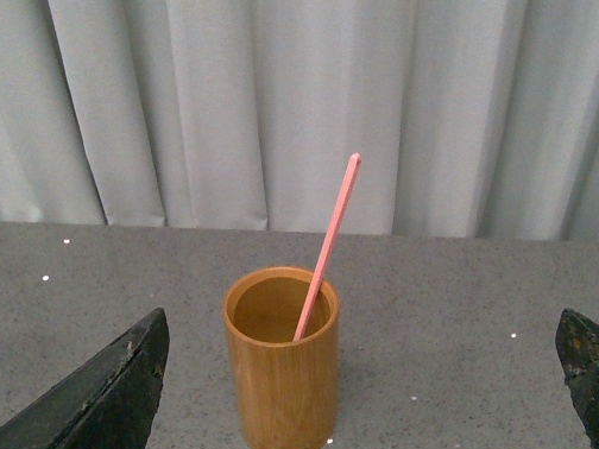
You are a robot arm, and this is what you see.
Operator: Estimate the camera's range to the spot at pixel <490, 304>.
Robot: 20.3in
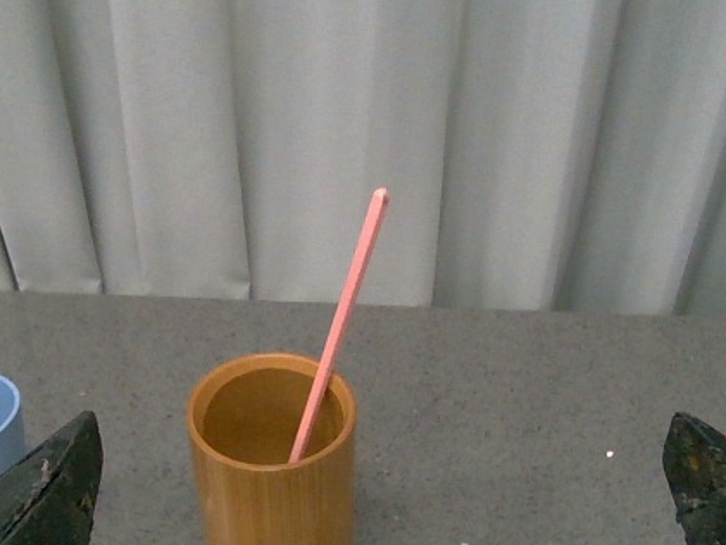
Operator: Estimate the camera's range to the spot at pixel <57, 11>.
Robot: 20.8in
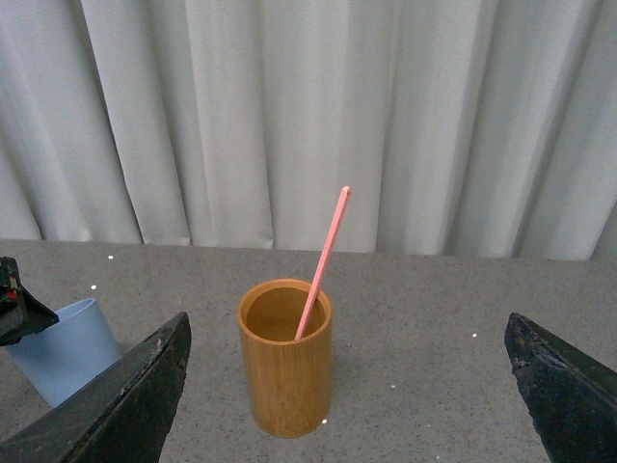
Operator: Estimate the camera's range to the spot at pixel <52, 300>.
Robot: 21.0in
